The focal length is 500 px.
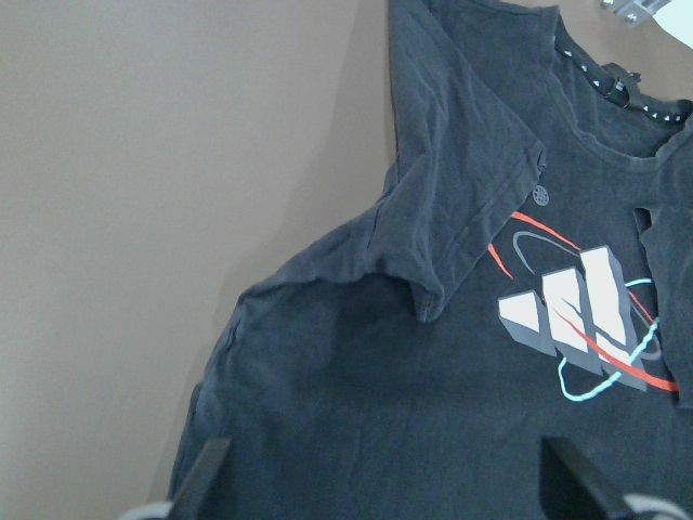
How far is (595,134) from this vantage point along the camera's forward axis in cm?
43.2

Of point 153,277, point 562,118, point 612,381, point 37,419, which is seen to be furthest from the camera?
point 562,118

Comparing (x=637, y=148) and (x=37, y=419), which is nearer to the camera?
(x=37, y=419)

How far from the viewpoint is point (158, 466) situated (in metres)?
0.24

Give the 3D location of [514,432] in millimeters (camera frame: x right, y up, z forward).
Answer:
(108, -109, 324)

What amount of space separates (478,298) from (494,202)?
7.1 centimetres

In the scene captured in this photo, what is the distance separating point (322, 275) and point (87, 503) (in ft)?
0.54

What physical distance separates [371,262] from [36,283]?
181 millimetres

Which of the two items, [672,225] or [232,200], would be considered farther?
[672,225]

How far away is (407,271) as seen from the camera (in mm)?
308

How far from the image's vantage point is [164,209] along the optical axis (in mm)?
290

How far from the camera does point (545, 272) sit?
373 mm

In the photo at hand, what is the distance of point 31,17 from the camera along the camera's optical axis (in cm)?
30.4

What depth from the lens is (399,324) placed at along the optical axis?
0.32 m

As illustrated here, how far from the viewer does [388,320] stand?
31.4 centimetres

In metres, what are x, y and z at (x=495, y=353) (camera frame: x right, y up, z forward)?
(0.098, -0.060, 0.334)

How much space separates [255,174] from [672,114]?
40.0 cm

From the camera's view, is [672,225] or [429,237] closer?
[429,237]

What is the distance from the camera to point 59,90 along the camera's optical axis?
29.6 centimetres

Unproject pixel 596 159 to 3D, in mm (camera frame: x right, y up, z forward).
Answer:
(209, 87, 423)

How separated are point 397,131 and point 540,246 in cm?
13.8

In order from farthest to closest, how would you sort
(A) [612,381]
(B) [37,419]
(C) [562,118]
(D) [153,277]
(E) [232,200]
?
(C) [562,118]
(A) [612,381]
(E) [232,200]
(D) [153,277]
(B) [37,419]

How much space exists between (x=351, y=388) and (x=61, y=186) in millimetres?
197
